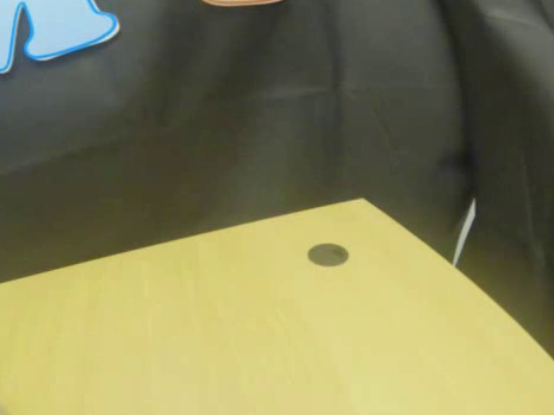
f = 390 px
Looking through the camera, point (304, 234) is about 23 in away.
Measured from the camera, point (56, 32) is 18 in away.
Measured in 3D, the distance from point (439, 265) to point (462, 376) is 8 in.
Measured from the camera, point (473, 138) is 26 in away.
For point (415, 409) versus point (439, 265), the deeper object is point (439, 265).
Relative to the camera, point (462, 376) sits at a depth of 12 in.
